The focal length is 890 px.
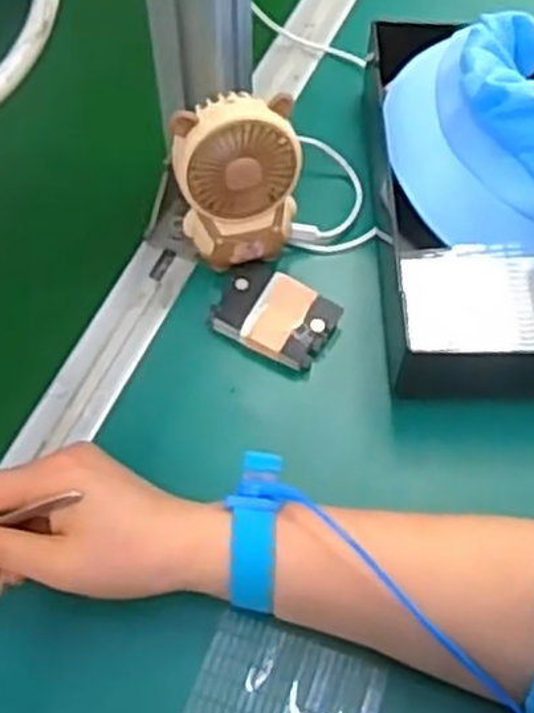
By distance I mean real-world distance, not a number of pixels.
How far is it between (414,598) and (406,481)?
0.10 metres

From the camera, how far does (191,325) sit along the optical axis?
0.55m

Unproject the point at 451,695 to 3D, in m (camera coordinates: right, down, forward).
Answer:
(0.092, 0.169, 0.433)

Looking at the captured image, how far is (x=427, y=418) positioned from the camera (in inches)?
20.77

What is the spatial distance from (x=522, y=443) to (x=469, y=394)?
0.04 meters

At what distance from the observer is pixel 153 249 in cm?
58.7

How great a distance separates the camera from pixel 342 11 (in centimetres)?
71.0

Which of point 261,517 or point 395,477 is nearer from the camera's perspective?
point 261,517

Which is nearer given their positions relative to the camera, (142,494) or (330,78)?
(142,494)

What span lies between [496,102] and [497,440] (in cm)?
20.1

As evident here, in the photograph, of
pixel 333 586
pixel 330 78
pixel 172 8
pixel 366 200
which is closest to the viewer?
pixel 333 586

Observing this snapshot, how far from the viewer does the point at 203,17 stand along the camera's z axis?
471 millimetres

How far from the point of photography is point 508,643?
0.40m

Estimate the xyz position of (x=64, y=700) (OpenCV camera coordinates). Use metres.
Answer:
(-0.098, 0.167, 0.433)

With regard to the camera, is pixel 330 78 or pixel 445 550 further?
pixel 330 78

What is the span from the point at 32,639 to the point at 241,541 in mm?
118

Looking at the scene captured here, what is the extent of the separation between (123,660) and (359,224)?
309 mm

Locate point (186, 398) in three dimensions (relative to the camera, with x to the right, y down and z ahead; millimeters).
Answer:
(-46, 24, 516)

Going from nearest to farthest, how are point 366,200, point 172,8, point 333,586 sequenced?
1. point 333,586
2. point 172,8
3. point 366,200

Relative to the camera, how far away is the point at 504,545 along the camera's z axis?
424mm

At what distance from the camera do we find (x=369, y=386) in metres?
0.54

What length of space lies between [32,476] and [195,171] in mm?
187

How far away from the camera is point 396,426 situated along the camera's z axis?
52.4 centimetres
